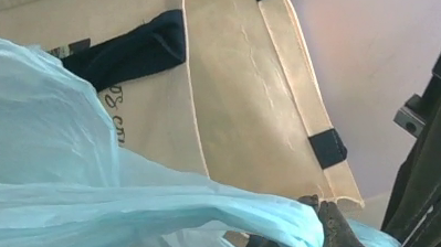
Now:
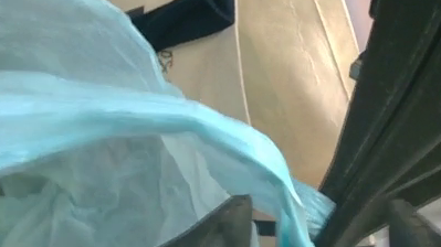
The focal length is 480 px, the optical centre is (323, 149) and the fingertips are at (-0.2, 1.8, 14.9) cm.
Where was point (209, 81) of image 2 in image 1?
[161, 114]
